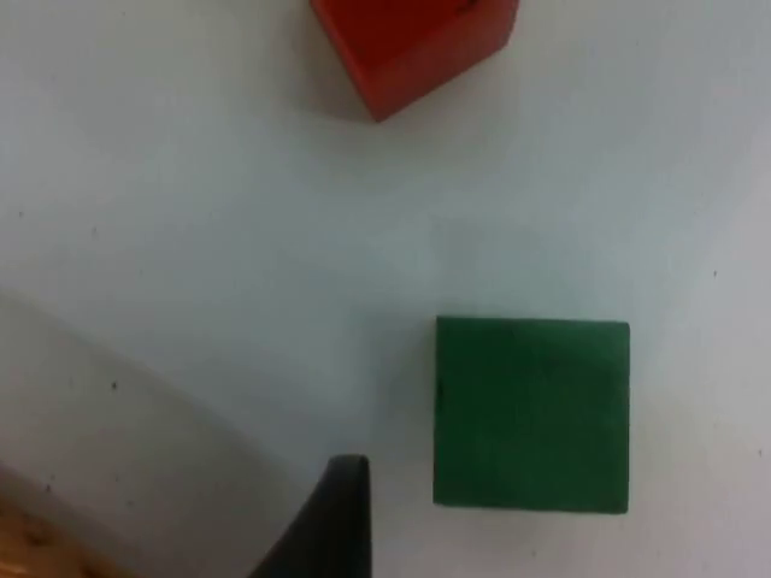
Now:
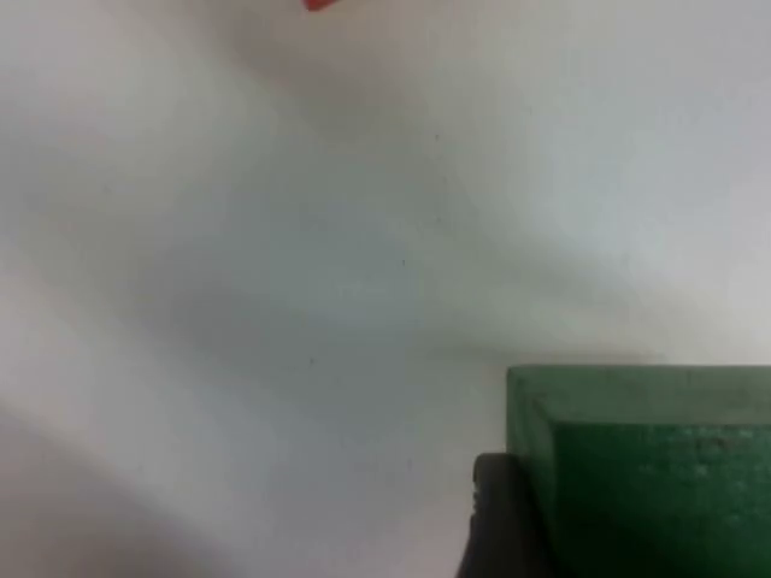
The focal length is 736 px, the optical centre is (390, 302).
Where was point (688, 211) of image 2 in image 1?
[622, 214]
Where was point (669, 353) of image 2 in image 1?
[613, 317]
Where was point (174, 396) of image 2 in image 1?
[256, 358]
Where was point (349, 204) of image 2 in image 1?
[380, 216]
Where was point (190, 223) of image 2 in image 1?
[267, 233]
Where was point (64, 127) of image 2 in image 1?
[177, 168]
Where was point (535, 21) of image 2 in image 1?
[508, 84]
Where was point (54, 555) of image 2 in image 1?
[170, 478]
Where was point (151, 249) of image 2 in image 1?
[239, 253]
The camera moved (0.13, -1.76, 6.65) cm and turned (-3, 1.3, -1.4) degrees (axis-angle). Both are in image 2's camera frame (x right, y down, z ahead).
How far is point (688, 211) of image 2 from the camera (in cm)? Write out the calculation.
In image 1: (622, 214)
Lens distortion: small
Without the rotation = (622, 214) rotated by (3, -1.3, 1.4) degrees = (608, 181)
Shift in x = 608 - 688 = -80 px
Pixels from centre = 608 - 390 = 218 px
Depth = (focal length * move right - pixels from centre * move ahead) / shift = (736 * 0.13 - 218 * 6.65) / (-80) = (95.68 - 1449.7) / (-80) = -1354.02 / (-80) = 16.9 cm
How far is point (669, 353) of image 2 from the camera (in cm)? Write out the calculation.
In image 1: (613, 317)
Lens distortion: small
Without the rotation = (613, 317) rotated by (3, -1.3, 1.4) degrees = (595, 284)
Shift in x = 595 - 669 = -74 px
Pixels from centre = 595 - 390 = 205 px
Depth = (focal length * move right - pixels from centre * move ahead) / shift = (736 * 0.13 - 205 * 6.65) / (-74) = (95.68 - 1363.25) / (-74) = -1267.57 / (-74) = 17.1 cm
